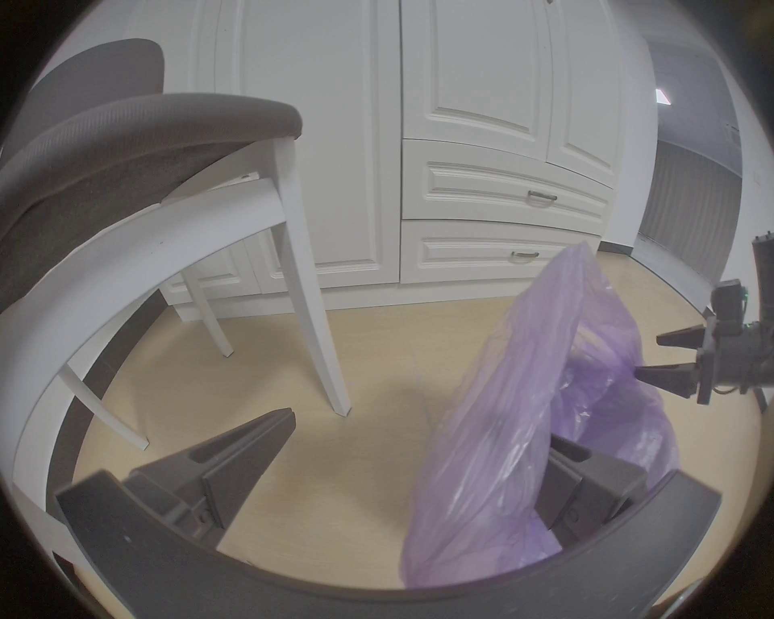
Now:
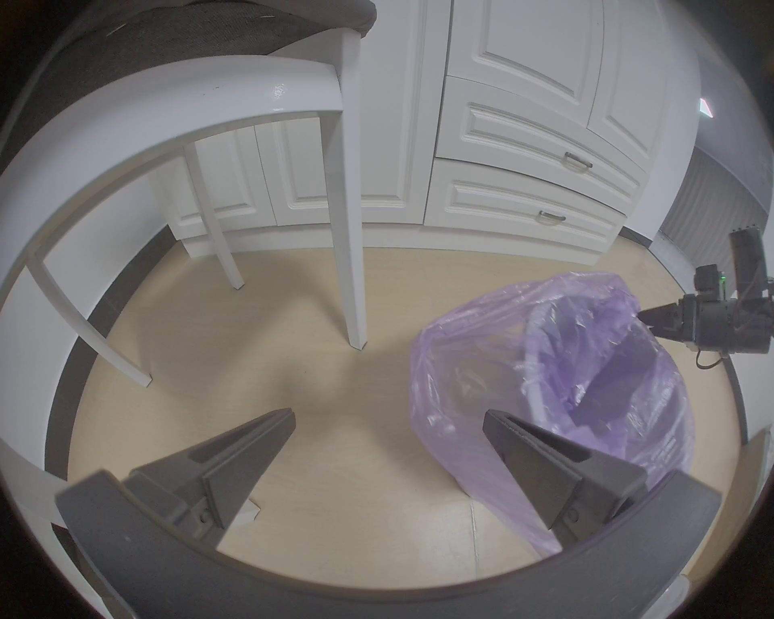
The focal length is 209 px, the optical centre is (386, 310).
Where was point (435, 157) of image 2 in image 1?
[402, 219]
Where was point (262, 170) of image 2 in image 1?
[244, 244]
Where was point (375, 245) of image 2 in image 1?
[358, 306]
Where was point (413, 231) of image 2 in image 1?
[391, 290]
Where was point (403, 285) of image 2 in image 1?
[385, 346]
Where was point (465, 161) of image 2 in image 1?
[431, 219]
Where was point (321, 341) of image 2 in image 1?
[307, 410]
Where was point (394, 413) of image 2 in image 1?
[381, 477]
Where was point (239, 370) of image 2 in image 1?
hidden
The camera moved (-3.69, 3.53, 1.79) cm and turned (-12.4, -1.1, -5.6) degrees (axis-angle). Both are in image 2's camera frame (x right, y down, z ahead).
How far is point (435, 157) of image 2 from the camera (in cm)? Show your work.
Same point in image 1: (402, 219)
Lens distortion: too large to triangulate
Depth: about 40.3 cm
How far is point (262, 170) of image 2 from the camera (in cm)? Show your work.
Same point in image 1: (244, 244)
Lens distortion: too large to triangulate
Depth: about 39.5 cm
